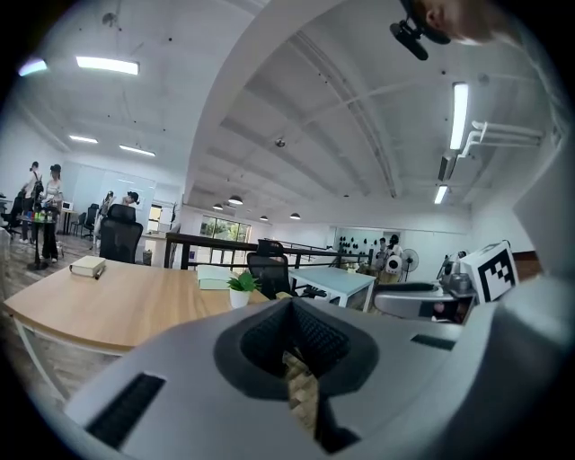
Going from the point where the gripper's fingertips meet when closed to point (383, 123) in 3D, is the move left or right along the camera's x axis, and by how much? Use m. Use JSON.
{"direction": "right", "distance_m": 1.734}

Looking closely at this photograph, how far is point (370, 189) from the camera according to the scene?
482.1 cm

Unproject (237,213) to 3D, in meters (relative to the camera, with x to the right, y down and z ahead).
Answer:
(-2.682, -0.976, 6.912)

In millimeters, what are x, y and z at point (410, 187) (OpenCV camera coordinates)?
(4247, -1551, 3656)

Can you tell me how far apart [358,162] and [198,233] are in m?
7.71

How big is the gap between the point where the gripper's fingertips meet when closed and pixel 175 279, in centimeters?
93.0

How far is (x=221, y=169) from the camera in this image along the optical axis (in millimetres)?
4723

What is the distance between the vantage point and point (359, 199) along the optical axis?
544.3 cm

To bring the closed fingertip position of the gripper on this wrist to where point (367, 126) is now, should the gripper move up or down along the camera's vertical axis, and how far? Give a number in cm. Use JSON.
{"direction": "up", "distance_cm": 195.6}

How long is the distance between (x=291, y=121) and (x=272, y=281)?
291.8 centimetres

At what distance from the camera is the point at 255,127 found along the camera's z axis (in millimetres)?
2788

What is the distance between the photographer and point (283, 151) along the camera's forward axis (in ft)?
12.06

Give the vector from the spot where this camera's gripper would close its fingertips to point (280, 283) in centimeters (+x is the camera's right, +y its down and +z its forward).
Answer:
(-8.4, 48.0, 123.1)

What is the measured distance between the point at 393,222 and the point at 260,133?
17.934 feet

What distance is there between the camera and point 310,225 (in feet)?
22.35

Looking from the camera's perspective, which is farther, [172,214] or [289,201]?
[289,201]

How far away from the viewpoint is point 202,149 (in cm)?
154.3

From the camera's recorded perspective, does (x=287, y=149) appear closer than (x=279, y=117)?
No

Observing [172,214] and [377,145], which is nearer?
[377,145]

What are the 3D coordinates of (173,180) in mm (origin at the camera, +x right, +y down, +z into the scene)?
(-4204, -1903, 3940)

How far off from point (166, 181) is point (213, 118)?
4.65m

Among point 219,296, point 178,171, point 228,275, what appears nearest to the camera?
point 219,296

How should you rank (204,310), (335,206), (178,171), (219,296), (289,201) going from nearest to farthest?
(204,310), (219,296), (178,171), (335,206), (289,201)

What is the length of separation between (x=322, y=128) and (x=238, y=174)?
12.404 ft

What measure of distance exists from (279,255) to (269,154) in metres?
3.65

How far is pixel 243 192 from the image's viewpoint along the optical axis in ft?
21.85

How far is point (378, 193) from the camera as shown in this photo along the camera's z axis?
493.9cm
